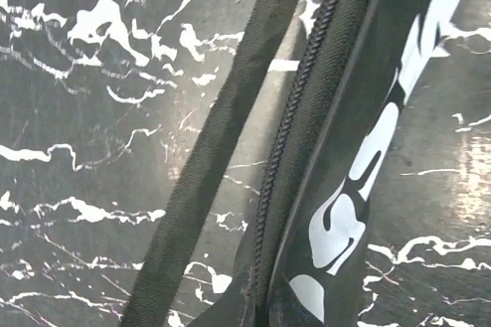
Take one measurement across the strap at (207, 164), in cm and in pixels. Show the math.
Real size ≈ 2.5 cm
Endpoints: (189, 157), (224, 171)
Apparent size = sqrt((224 - 189)^2 + (171 - 157)^2) = 38 px
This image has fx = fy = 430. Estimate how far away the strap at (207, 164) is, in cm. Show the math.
Distance = focal length * real size / apparent size = 430 * 2.5 / 38 = 28.3 cm
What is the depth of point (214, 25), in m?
0.261
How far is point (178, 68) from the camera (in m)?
0.271
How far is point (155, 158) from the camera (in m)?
0.286
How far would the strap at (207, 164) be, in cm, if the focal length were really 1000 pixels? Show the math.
Distance = focal length * real size / apparent size = 1000 * 2.5 / 38 = 65.8 cm
